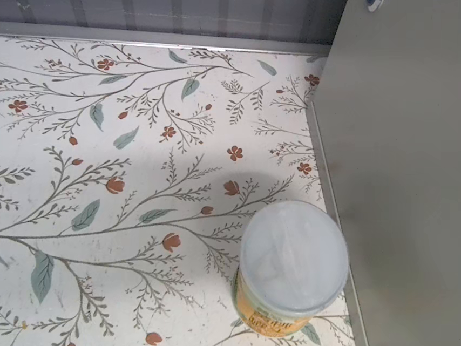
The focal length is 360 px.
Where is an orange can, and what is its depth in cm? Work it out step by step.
Position in the image: (291, 262)
Edge pixels: (238, 261), (347, 278)
Size in the image = √((347 − 238)² + (278 − 261)²) = 110 px
Physical size ≈ 7.4 cm
Distance = focal length × physical size / size in the image = 360 × 7.4 / 110 = 24.2 cm
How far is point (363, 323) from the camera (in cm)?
30.1
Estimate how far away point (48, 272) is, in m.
0.289
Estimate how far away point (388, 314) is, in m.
0.265
